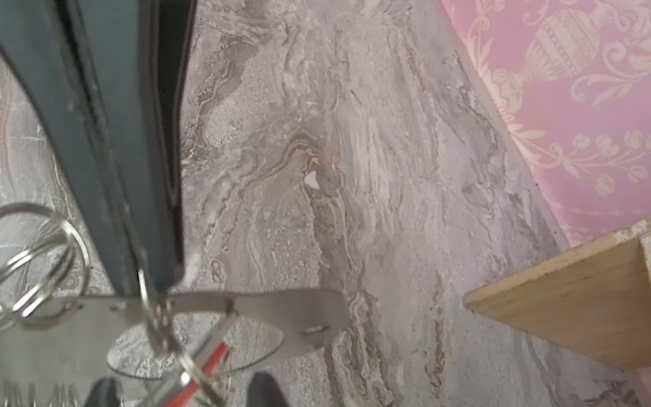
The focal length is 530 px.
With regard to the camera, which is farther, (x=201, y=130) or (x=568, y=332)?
(x=568, y=332)

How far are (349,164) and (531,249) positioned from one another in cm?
24.2

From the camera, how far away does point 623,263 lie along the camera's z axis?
21.21 inches

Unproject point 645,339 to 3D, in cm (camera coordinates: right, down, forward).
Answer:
(29.6, 11.4, 66.0)

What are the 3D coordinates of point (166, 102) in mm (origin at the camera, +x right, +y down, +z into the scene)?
(-33, -19, 106)

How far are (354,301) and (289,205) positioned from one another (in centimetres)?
10.9

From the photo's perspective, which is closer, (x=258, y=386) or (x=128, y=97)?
(x=128, y=97)

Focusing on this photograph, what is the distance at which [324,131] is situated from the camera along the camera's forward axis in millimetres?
673

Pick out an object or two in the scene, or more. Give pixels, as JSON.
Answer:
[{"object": "keyring", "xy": [44, 344]}, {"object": "red-orange tag", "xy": [182, 402]}]

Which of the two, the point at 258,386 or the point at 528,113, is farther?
the point at 528,113

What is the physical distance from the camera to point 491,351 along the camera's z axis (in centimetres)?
65.8

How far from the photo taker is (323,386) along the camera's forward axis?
0.547m

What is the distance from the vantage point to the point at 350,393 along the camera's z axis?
21.97 inches

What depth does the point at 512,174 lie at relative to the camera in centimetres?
79.8

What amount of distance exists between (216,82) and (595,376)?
50.7cm

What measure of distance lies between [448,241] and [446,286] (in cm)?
5.3

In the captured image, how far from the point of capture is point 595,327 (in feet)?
2.143

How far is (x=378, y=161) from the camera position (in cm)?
69.3
